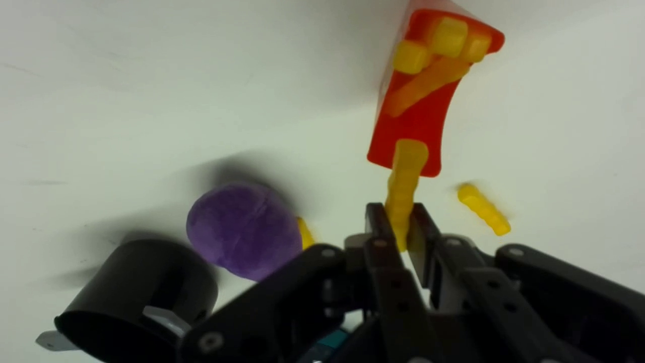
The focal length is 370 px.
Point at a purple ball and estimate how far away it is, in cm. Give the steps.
Location: (244, 229)
Opposite edges: (206, 261), (281, 199)
Size in pixels = √((281 − 206)² + (261 − 199)²) = 97 px
Real size ≈ 6.8 cm
Distance = focal length × real size ÷ size in pixels = 370 × 6.8 ÷ 97 = 25.9 cm
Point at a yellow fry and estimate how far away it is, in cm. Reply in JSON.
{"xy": [406, 169], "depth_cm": 15.1}
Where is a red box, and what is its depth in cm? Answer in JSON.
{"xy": [422, 121], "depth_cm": 18.8}
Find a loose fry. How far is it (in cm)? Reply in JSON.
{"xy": [483, 209], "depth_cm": 27.3}
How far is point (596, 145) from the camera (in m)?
0.240
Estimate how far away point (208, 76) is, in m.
0.237
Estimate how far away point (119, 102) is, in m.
0.257
